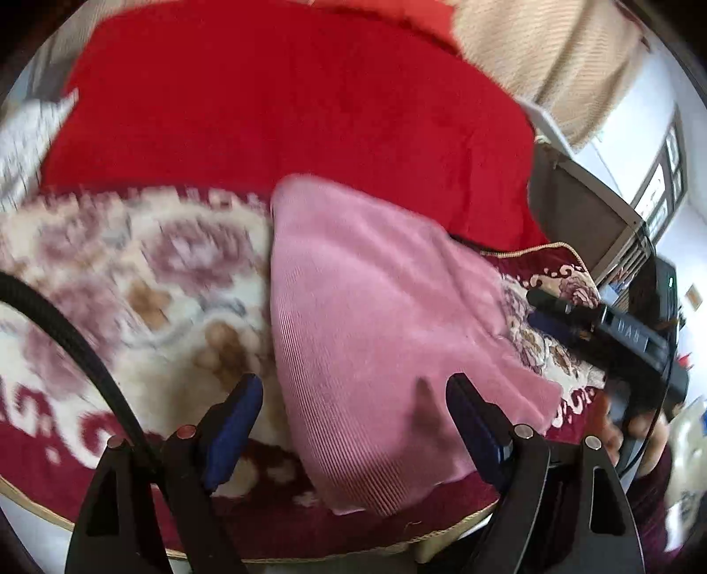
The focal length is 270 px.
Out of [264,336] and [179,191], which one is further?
[179,191]

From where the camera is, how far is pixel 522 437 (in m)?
0.068

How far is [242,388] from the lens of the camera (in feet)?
0.328

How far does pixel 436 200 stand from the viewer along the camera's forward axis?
538 mm

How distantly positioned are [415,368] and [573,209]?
1059mm

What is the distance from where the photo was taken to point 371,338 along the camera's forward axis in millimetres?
156

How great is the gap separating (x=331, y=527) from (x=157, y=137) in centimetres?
59.5

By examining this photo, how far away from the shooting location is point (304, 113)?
0.413 metres

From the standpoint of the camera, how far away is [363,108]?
0.444 metres

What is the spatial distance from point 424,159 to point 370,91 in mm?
190

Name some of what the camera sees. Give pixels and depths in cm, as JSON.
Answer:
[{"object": "flowered blanket", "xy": [133, 265], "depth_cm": 20.3}, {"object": "garment", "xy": [376, 309], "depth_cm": 17.2}]

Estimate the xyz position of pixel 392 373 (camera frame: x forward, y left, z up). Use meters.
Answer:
(0.141, -0.022, -0.038)

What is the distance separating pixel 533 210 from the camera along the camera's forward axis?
0.762 m

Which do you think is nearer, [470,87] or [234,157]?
[234,157]

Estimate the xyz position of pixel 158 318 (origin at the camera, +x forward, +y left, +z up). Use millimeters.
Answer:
(189, 166, -12)

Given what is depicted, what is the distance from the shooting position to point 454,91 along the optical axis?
0.481 m

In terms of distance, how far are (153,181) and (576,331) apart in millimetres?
605

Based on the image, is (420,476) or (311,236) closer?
(420,476)
